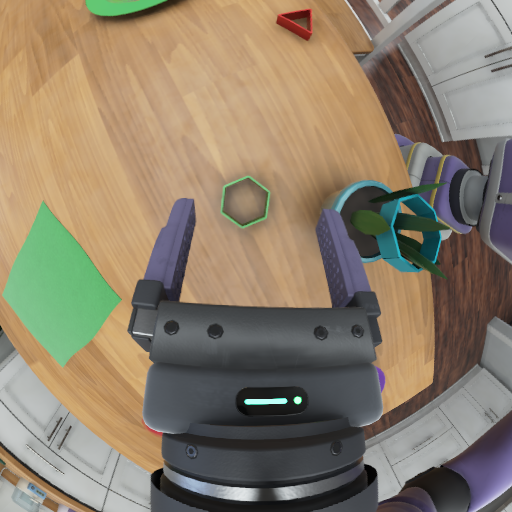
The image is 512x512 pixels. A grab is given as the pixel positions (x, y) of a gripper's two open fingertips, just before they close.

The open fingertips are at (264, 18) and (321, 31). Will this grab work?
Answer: Yes

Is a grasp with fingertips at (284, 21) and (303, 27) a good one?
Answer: No

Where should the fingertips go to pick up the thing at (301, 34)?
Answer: [[268, 17], [318, 33]]

